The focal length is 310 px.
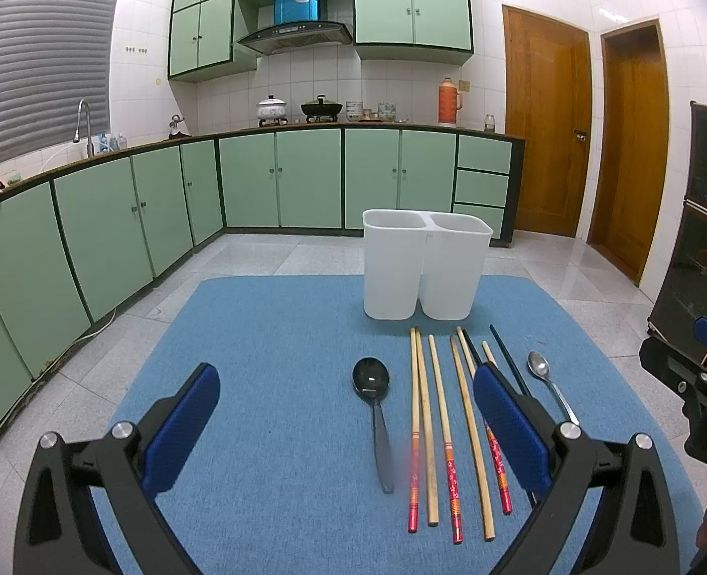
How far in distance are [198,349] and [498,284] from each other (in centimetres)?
44.7

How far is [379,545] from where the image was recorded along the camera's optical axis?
0.150m

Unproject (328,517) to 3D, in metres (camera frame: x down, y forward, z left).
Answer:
(0.159, 0.170, 0.016)

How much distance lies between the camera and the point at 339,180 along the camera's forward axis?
1982 millimetres

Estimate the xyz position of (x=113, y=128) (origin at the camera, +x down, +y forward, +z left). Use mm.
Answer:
(-1072, 1400, 1624)

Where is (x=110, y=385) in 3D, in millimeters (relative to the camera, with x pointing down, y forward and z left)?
(374, 844, 907)

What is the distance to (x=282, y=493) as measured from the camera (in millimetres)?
185

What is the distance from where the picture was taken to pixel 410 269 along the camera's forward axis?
34.7cm

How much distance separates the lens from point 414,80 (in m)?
2.018

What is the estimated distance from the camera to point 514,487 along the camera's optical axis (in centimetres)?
17.8

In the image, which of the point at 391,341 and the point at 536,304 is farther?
the point at 536,304

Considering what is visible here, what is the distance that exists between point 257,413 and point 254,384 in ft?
0.122

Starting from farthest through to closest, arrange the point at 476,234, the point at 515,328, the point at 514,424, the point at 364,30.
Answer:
the point at 364,30 > the point at 515,328 > the point at 476,234 > the point at 514,424

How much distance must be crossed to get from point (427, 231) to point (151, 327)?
4.378 feet

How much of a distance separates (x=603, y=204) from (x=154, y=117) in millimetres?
3898

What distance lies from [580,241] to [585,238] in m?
0.065

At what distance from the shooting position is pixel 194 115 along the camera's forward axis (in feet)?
7.483

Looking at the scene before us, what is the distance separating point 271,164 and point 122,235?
1140 millimetres

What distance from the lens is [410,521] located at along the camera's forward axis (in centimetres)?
16.5

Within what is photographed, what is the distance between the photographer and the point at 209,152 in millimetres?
1894

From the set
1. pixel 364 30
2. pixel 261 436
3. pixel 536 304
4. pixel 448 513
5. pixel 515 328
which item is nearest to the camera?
pixel 448 513

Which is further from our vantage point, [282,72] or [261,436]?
[282,72]

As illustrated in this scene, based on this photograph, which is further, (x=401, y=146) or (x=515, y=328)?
(x=401, y=146)
